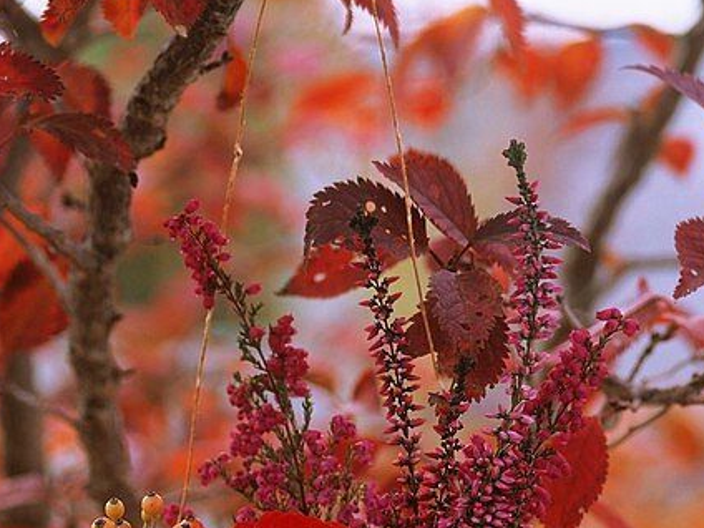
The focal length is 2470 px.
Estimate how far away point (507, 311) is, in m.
0.735
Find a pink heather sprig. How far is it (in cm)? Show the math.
Pixel: (273, 400)
Opposite edges: (190, 205), (327, 518)
Size in pixels = sqrt((327 - 190)^2 + (518 - 205)^2) = 342 px
Physical size: about 10.3 cm
Depth = focal length * physical size / size in pixels = 2470 * 10.3 / 342 = 74.4 cm
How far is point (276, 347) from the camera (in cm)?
73.3
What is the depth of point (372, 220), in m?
0.738
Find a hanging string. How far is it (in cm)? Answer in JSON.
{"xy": [234, 161], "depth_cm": 69.8}
